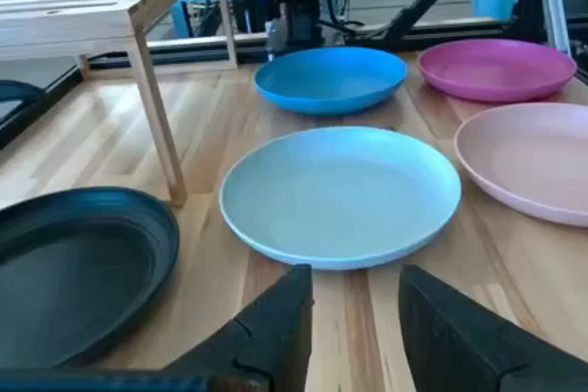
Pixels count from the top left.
(1) Which half of a mirrored copy of this photo contains the part of the black plate located at column 21, row 280, left or right?
Solution: Right
(2) Mirror this picture across its horizontal midline: is the black plate located at column 21, row 280 now right or left of centre?
Solution: Left
